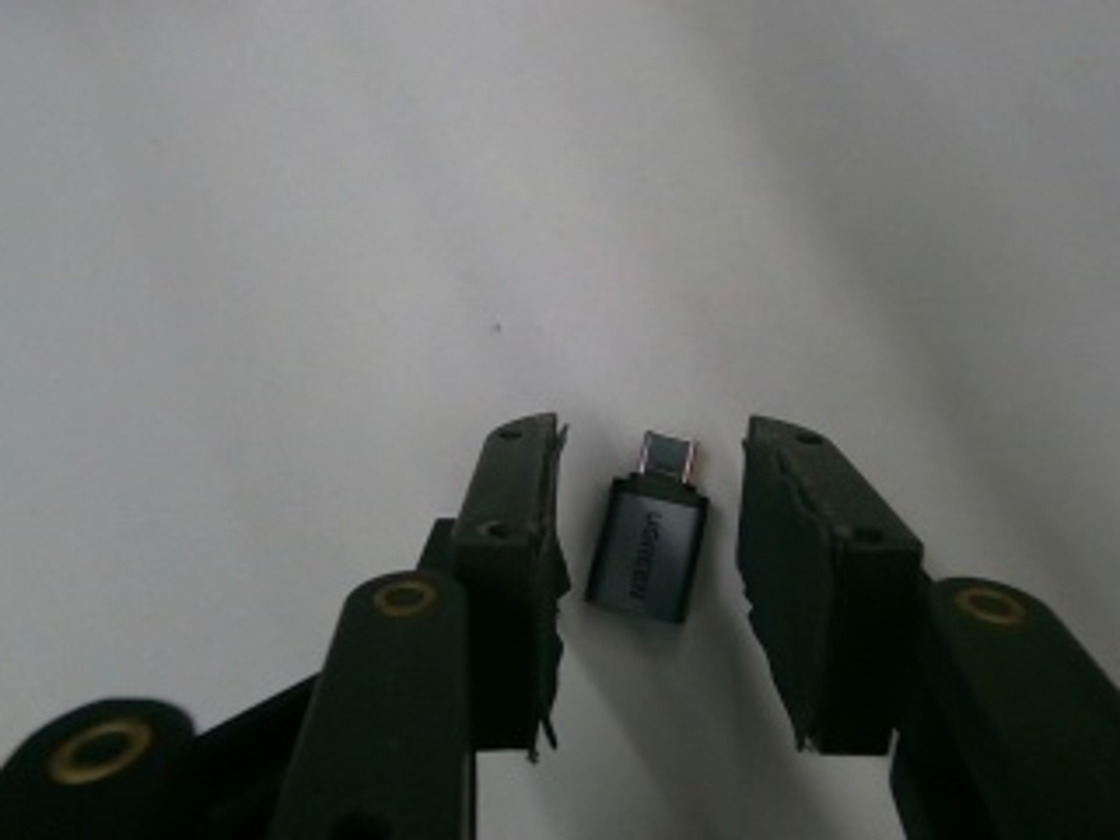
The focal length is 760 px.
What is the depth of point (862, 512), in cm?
7.2
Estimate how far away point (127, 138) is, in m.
0.141
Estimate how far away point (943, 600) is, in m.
0.065
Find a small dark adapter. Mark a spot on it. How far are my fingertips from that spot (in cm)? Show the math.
Where the fingertips would meet: pixel (636, 464), depth ≈ 11.2 cm
Small dark adapter: pixel (642, 572), depth ≈ 10.6 cm
Forward = object depth - fingertip depth = 10.6 - 11.2 = -0.6 cm
Right of the fingertips ≈ 0.0 cm
Down from the fingertips ≈ 1.5 cm
Straight-line distance = √(forward² + right² + down²) = √((-0.6)² + 0.0² + 1.5²) = 1.6 cm
